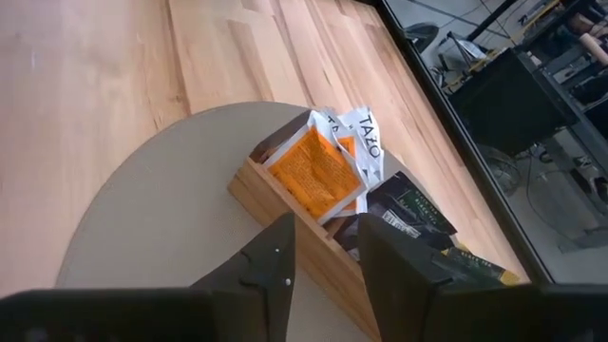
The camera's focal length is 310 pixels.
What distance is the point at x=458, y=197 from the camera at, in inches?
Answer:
16.2 in
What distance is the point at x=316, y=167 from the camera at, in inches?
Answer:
8.9 in
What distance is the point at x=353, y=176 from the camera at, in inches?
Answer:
8.7 in
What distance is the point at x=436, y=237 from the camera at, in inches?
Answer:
9.2 in
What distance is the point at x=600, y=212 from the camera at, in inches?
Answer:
84.1 in
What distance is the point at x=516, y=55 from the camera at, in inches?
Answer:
76.1 in
